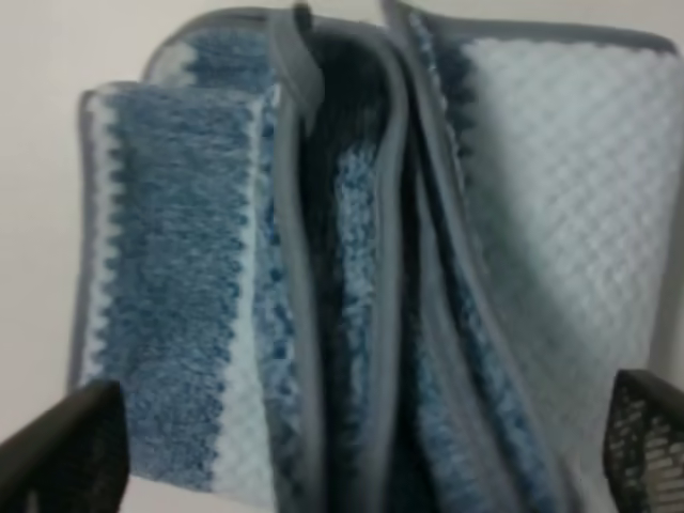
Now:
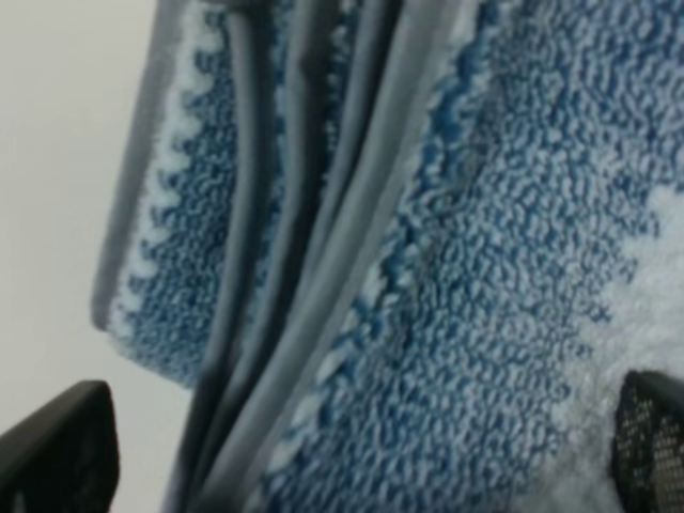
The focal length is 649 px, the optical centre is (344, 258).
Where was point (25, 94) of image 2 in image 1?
[10, 308]
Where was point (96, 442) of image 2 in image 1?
on the gripper
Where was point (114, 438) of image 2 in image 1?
on the gripper
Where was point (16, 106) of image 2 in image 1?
[5, 317]
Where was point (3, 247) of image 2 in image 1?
[5, 415]
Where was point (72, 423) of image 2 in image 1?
on the gripper
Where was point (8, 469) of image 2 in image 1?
on the gripper
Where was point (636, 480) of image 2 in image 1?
on the gripper
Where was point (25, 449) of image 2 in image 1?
on the gripper
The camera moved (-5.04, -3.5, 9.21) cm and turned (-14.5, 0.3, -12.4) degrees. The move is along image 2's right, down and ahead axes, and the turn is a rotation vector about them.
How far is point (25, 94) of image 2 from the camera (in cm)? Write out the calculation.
In image 1: (10, 308)
Lens distortion: small
With the camera's turn undone = (10, 308) rotated by (14.5, -0.3, 12.4) degrees = (12, 67)
Parallax in y = 67 - 94 = -27 px
Pixels from centre = 67 - 258 = -191 px
Depth = (focal length × move down - pixels from centre × move ahead) / parallax = (649 × (-3.5) - (-191) × 9.21) / (-27) = (-2271.5 - (-1759.11)) / (-27) = -512.39 / (-27) = 19.0 cm
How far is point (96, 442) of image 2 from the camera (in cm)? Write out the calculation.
In image 1: it moves with the camera, so can't triangulate
Depth ≈ 11.5 cm
